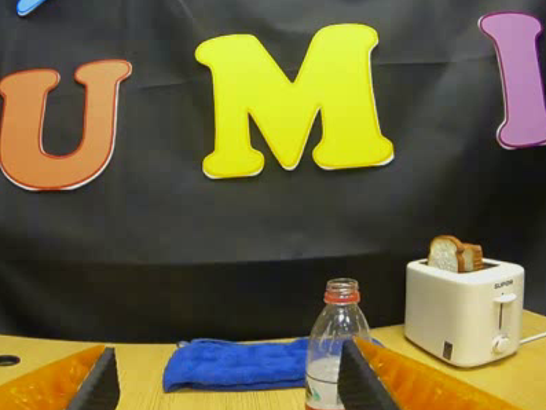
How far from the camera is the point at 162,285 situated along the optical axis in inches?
30.40

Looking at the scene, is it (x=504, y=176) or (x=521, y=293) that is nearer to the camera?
(x=521, y=293)

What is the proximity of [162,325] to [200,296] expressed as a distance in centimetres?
10.0

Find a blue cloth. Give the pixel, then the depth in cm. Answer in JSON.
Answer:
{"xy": [237, 365], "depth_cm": 62.5}

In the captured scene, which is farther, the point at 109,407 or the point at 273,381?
the point at 273,381

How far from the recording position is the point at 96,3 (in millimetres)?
847

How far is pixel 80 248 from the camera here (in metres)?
0.771

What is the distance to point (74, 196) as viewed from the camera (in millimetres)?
788

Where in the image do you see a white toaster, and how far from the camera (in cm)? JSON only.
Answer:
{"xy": [462, 310], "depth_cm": 55.4}

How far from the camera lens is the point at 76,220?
30.68 inches

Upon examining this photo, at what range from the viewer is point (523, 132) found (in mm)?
736

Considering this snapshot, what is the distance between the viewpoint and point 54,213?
2.560 ft

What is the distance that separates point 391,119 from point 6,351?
33.89 inches

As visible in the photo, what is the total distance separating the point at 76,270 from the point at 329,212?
1.606 ft

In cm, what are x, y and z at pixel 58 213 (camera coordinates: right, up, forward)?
(-41.4, -2.6, 78.1)

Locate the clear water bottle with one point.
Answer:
(330, 370)

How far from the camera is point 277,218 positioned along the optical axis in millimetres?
777

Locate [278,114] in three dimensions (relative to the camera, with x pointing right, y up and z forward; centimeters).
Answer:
(1.2, 18.7, 79.0)

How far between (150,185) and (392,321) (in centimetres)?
53.9
